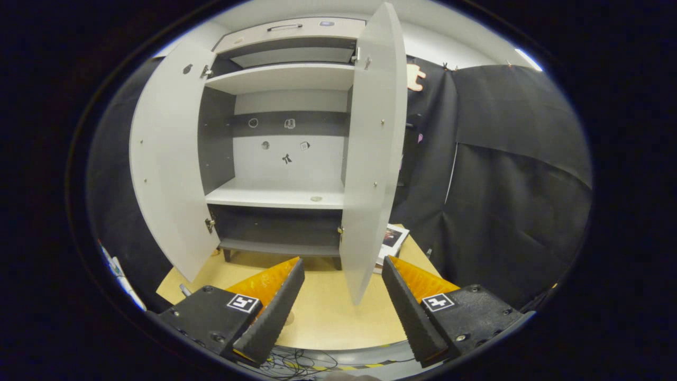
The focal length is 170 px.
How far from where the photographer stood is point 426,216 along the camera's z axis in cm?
111.3

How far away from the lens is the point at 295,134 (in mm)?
638

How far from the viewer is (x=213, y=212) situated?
1.616 ft

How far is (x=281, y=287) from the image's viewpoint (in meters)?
0.093

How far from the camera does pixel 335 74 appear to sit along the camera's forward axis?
15.78 inches

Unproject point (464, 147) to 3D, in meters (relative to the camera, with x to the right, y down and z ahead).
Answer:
(0.816, -0.346, 0.832)

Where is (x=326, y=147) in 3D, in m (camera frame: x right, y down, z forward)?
(-0.052, -0.220, 0.672)

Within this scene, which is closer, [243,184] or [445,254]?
[243,184]

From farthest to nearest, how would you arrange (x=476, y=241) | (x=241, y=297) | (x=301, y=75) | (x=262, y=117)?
(x=476, y=241) > (x=262, y=117) > (x=301, y=75) > (x=241, y=297)

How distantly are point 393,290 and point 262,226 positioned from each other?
0.697 metres

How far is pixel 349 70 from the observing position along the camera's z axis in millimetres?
362

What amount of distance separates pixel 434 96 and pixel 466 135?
358 millimetres

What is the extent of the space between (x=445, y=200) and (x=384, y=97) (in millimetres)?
1136

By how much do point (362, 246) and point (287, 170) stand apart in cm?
52.1

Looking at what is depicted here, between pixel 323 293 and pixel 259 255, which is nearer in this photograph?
pixel 323 293

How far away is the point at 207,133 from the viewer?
40.8 centimetres

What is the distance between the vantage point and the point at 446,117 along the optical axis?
837 mm

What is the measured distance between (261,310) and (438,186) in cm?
121.3

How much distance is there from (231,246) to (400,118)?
69.5cm

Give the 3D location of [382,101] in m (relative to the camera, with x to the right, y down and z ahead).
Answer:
(0.064, -0.156, 0.206)

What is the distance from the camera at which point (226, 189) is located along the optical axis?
537mm

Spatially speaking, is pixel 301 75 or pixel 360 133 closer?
pixel 360 133

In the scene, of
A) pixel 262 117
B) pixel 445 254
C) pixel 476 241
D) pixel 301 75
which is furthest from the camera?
pixel 445 254
